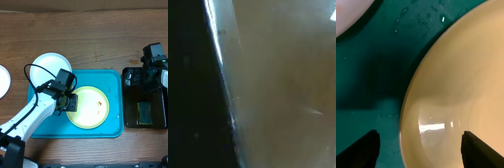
| measured depth of the spot at pixel 221,15 | 15cm |
| measured depth of the spot at pixel 266,112 | 15cm |
| measured depth of the spot at pixel 318,13 | 13cm |
| measured depth of the spot at pixel 210,96 | 15cm |
